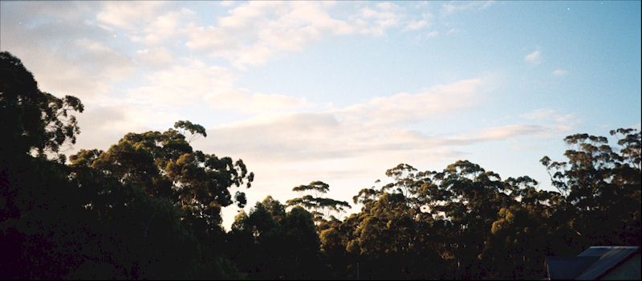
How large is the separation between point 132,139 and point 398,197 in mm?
35112

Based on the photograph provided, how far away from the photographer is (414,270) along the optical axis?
4947cm

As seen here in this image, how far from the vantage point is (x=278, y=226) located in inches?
1471

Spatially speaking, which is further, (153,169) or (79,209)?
(153,169)

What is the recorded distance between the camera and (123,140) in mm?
35719

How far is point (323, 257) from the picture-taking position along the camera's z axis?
128ft

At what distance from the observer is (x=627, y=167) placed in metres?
40.2

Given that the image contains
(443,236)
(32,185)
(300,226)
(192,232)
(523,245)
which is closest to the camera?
(32,185)

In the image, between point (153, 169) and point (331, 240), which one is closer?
point (153, 169)

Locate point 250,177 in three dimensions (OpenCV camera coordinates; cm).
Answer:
(-684, 364, 4328)

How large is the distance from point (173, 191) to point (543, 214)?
4050cm

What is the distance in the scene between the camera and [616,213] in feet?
140

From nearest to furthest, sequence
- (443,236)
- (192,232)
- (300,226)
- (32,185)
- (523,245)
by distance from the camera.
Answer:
(32,185)
(192,232)
(300,226)
(523,245)
(443,236)

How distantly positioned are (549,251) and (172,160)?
3860 cm

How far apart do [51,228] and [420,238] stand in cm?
4077

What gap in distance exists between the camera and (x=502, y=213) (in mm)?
49188

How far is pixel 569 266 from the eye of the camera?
27.7m

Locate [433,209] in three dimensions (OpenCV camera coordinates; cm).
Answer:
(1493, 919, 5884)

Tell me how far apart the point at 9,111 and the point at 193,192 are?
583 inches

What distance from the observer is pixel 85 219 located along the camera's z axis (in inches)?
1123

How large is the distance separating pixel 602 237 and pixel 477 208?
14.9m

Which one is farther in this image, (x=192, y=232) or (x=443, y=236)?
(x=443, y=236)

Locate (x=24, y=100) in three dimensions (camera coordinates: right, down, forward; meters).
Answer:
(-19.65, -2.63, 29.44)
